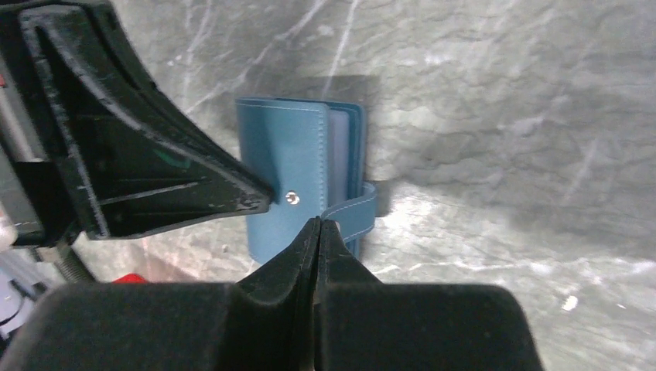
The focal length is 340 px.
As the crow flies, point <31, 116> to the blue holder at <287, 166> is 4.1 in.
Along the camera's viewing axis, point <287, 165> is 7.1 in out.
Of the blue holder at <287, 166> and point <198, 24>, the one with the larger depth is point <198, 24>.
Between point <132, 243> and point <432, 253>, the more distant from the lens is point <132, 243>.
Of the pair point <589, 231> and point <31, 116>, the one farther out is point <589, 231>.
